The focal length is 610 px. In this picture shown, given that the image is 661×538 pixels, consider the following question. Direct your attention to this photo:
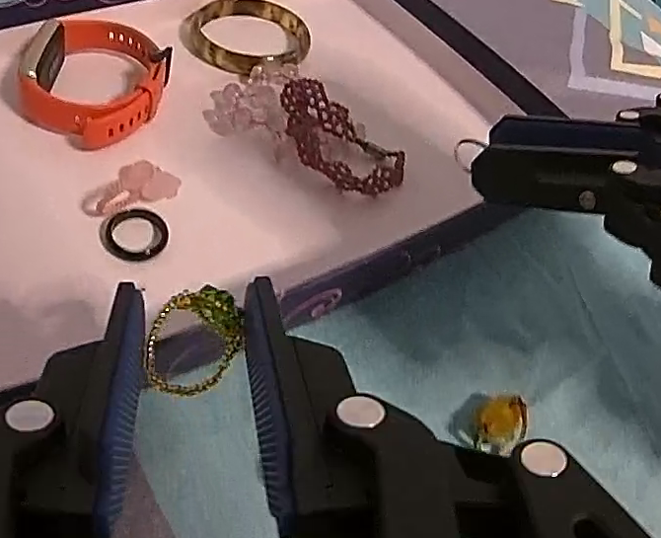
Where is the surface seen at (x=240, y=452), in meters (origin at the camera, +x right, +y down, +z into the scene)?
(-0.024, 0.055, 0.175)

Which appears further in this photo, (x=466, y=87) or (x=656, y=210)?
(x=466, y=87)

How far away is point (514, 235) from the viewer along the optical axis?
0.255m

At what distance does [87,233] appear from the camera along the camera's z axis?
201 mm

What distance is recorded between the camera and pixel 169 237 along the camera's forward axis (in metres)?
0.208

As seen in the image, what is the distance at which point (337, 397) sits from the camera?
90 millimetres

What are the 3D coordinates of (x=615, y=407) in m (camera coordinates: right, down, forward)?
(0.112, 0.057, 0.214)

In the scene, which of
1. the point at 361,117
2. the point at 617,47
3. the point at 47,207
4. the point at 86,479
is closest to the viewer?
the point at 86,479

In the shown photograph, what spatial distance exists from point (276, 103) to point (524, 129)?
120 mm

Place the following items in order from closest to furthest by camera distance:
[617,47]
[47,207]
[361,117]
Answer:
[47,207]
[361,117]
[617,47]

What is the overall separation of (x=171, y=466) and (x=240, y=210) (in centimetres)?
10.1

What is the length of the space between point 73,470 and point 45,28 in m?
0.225

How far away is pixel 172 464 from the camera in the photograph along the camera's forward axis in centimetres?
16.7

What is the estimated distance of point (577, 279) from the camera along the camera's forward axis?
249 mm

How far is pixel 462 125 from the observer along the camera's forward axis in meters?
0.292

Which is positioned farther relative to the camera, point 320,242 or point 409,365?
point 320,242

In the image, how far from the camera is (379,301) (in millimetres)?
219

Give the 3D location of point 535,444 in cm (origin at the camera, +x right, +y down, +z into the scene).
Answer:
(2.9, 2.5, 7.8)

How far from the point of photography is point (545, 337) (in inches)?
8.94

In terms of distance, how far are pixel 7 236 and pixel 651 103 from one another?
383 millimetres

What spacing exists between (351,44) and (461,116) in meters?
0.072

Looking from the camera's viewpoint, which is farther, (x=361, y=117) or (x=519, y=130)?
(x=361, y=117)

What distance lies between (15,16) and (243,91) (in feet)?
0.373
